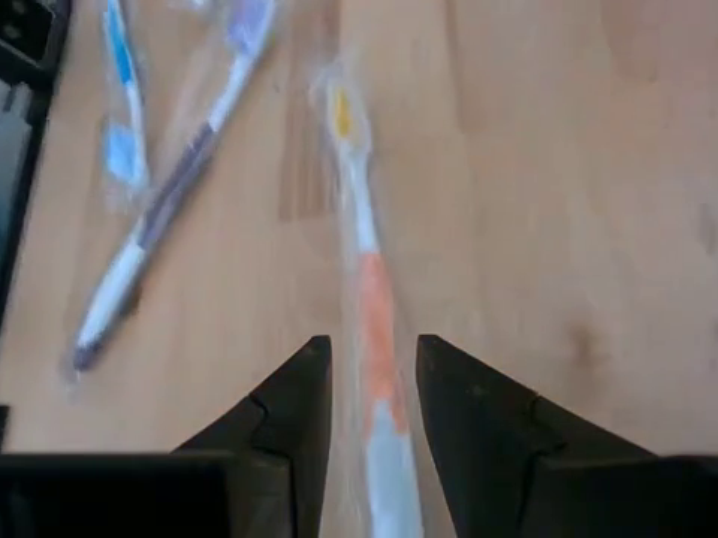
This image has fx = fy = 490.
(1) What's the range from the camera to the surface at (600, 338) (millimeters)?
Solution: 138
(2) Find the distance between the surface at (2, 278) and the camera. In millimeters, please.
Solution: 244
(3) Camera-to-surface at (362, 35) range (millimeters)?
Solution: 201
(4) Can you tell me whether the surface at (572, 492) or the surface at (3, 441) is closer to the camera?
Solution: surface at (572, 492)
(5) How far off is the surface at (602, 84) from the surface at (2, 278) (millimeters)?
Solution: 289
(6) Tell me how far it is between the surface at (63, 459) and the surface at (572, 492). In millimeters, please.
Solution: 48
